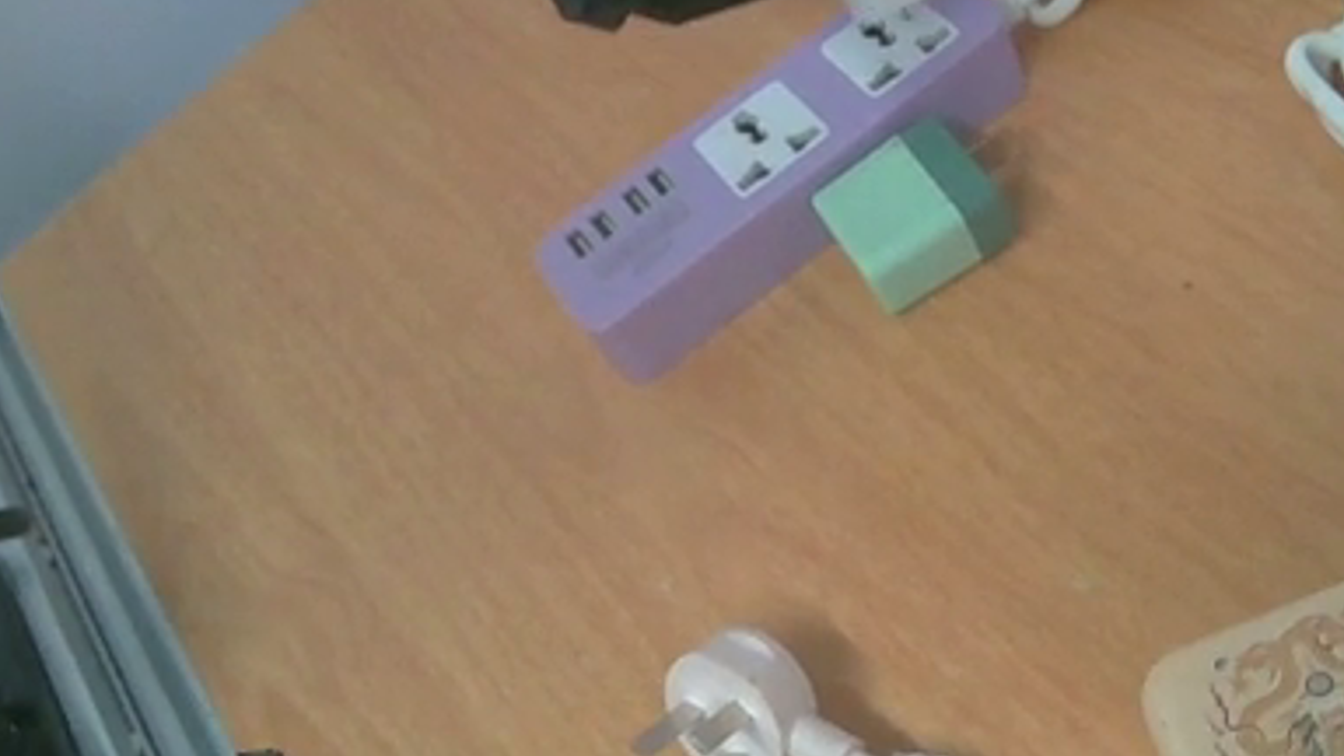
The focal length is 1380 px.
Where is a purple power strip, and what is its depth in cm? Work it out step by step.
Pixel: (708, 222)
Edge pixels: (582, 321), (996, 4)
Size in pixels = sqrt((996 - 582)^2 + (321 - 4)^2) = 521 px
Real size: about 15.6 cm
Depth = focal length * real size / size in pixels = 1380 * 15.6 / 521 = 41.3 cm
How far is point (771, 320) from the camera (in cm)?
41.8
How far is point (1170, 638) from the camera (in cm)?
32.5
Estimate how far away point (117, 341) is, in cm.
52.9
